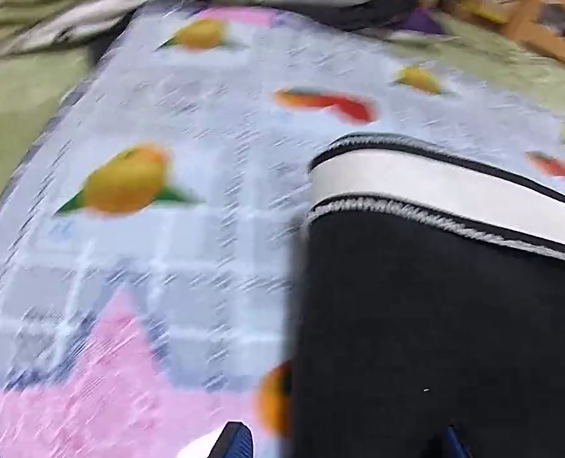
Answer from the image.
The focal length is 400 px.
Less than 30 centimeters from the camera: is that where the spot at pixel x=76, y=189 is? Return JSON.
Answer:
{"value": true}
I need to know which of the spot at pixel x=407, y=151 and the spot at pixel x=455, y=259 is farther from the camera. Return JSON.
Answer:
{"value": "spot at pixel x=407, y=151"}
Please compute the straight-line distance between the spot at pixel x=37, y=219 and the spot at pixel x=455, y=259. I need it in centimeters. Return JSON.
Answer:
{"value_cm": 22.3}
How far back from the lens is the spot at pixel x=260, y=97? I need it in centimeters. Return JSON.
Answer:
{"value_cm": 31.5}
